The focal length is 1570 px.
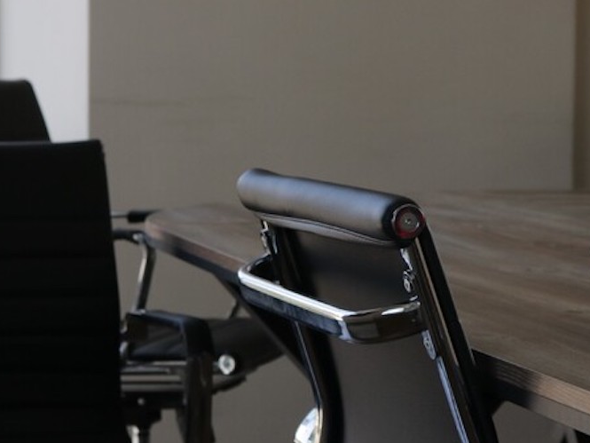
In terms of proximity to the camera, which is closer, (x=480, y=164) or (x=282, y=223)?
(x=282, y=223)

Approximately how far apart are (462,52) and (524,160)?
35cm

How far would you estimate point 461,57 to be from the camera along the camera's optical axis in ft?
13.9

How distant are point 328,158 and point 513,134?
1.77 feet

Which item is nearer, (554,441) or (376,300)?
(376,300)

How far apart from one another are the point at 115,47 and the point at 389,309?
253 centimetres

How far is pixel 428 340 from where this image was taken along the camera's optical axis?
1551mm

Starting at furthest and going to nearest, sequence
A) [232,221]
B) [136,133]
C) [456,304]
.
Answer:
1. [136,133]
2. [232,221]
3. [456,304]

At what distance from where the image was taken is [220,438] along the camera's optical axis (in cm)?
412

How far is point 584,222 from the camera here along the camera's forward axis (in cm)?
301

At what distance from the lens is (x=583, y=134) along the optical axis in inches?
183

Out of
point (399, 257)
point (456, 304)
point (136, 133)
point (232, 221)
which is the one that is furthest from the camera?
point (136, 133)

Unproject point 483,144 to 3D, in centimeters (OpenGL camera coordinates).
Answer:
(52, 21, -429)

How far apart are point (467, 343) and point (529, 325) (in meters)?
0.22

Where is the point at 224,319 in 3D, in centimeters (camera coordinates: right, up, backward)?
(-17, -23, -373)

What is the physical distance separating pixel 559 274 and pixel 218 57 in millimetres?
1972

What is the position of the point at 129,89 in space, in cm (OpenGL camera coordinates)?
(-41, 33, -396)

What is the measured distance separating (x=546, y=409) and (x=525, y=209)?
1755 mm

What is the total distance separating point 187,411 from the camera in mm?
2568

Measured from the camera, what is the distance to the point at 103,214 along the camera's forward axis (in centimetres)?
280

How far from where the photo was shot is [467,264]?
7.74ft

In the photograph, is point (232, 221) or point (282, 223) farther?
point (232, 221)

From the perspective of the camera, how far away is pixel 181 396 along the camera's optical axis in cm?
323
